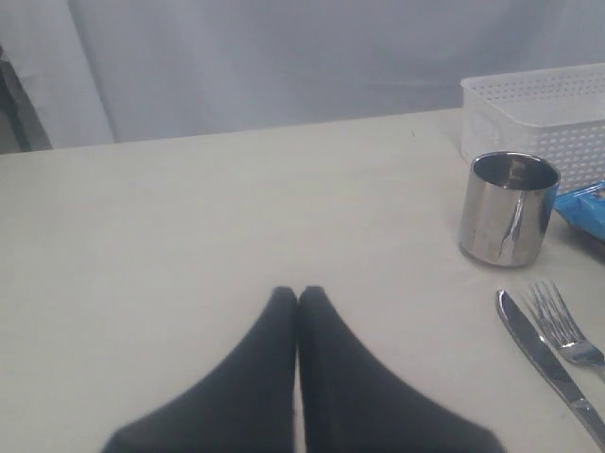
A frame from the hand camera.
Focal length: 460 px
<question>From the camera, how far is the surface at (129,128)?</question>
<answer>Looks like 0.817 m.</answer>
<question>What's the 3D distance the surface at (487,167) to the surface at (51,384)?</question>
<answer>0.389 m or so.</answer>
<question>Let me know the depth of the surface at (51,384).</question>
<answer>About 0.339 m from the camera.</answer>
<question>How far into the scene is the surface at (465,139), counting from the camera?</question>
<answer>Maybe 0.565 m.</answer>
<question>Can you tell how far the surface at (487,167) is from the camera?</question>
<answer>Around 0.414 m.</answer>
